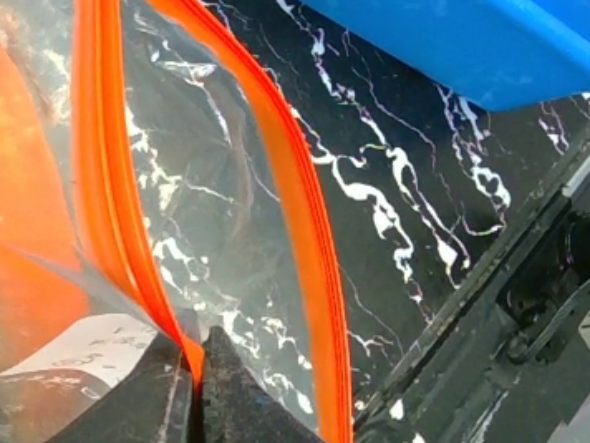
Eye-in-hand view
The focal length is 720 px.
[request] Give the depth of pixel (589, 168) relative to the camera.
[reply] Roughly 65 cm
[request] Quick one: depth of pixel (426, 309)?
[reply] Roughly 52 cm
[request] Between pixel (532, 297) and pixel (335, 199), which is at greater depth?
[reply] Pixel (532, 297)
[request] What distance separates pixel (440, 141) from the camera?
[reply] Roughly 55 cm
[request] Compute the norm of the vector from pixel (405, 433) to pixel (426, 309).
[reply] Roughly 9 cm
